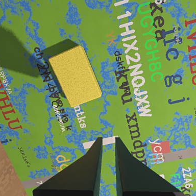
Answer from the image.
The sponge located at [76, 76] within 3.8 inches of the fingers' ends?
no
